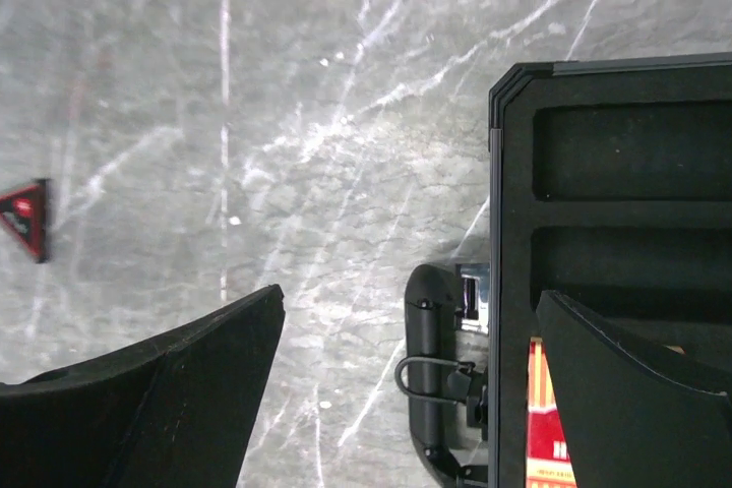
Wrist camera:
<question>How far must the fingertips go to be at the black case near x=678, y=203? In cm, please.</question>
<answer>roughly 11.9 centimetres</answer>
